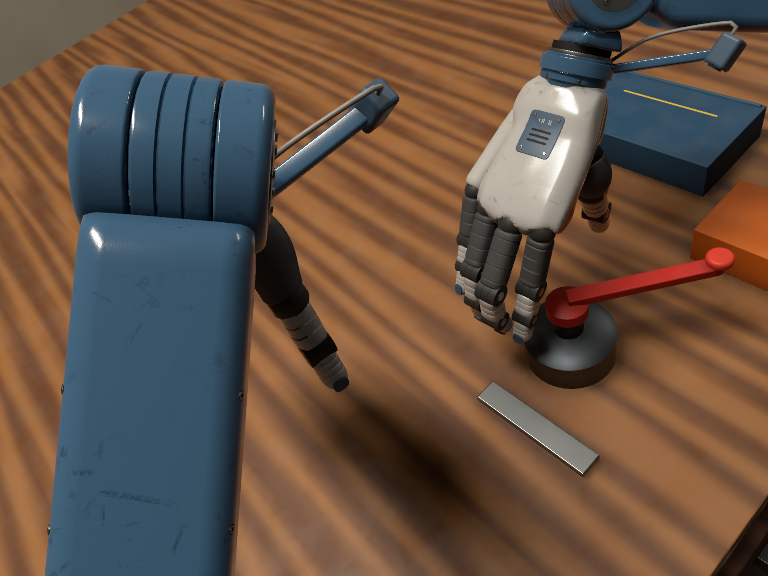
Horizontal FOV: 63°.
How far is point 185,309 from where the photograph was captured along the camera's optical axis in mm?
248

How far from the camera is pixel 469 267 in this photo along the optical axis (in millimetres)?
608

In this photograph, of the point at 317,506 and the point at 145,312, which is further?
the point at 317,506

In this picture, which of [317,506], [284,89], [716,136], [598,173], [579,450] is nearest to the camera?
[598,173]

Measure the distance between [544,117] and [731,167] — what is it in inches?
16.47

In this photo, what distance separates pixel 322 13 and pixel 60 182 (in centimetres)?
69.3

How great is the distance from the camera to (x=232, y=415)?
0.252 metres

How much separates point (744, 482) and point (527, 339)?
9.17 inches

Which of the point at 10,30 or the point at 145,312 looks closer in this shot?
the point at 145,312

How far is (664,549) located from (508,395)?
207 mm

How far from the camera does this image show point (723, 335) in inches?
26.52

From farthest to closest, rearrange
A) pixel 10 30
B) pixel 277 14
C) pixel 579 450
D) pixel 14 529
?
1. pixel 10 30
2. pixel 277 14
3. pixel 14 529
4. pixel 579 450

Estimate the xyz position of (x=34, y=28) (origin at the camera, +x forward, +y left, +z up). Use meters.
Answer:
(3.423, 1.919, 1.425)

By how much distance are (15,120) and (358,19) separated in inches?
34.15

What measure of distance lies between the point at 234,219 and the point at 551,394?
50.6 cm

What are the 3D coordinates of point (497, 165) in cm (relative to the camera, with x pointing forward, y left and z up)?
(57.4, -10.5, 11.3)

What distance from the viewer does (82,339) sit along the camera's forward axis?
0.241 m

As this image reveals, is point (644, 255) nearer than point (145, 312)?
No

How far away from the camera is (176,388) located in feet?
0.804

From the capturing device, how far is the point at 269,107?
0.869 ft

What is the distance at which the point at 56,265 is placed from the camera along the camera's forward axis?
1078 millimetres

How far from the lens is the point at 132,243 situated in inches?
9.75

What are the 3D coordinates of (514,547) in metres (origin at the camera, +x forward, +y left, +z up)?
(0.590, -0.123, -0.245)
